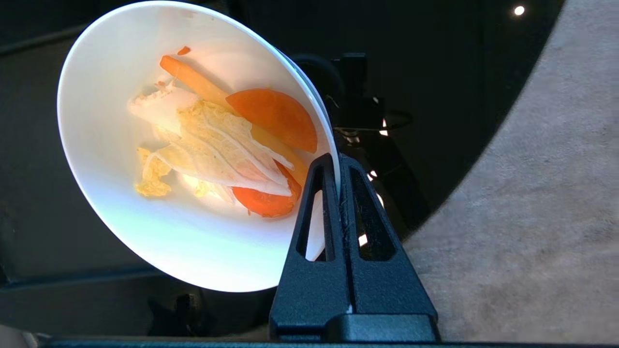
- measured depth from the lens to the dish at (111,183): 5.8 inches.
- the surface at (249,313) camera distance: 13.3 inches.
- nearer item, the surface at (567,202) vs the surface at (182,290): The surface at (182,290).
